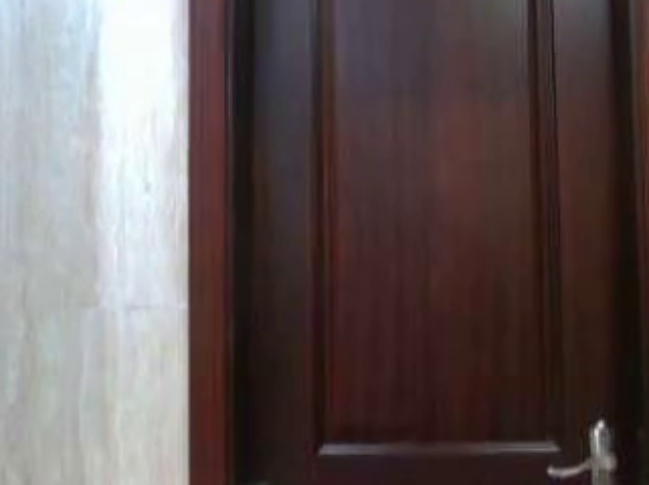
How far is the surface at column 490, row 350 from me, looking through this camera? (Unit: centimeters) Reply in plain English.
The estimated depth of the surface at column 490, row 350 from the camera is 112.2 cm.
Range to the surface at column 168, row 87? (Unit: centimeters) Reply in plain English.
Relative to the camera, the surface at column 168, row 87 sits at a depth of 117.5 cm.
Tell me how far into the scene the surface at column 373, row 124 sits, measured from the camera. (Unit: centimeters) Reply in plain English.
The z-distance from the camera to the surface at column 373, row 124 is 119.0 cm.
What distance separates the surface at column 67, row 397 from the camera? (Unit: centimeters) Reply in plain English.
The z-distance from the camera to the surface at column 67, row 397 is 114.3 cm.
does the surface at column 342, row 389 sit further than 200 cm away from the lens
no
Estimate the camera's range to the surface at column 409, row 328. (Unit: centimeters) Reply in plain English.
Measured from the camera, the surface at column 409, row 328 is 114.8 cm away.
Estimate the distance that separates the surface at column 67, row 397 and the surface at column 490, row 350. (Unit: centimeters) Reply in plain English.
Measured in 3D, the distance from the surface at column 67, row 397 to the surface at column 490, row 350 is 71.7 cm.
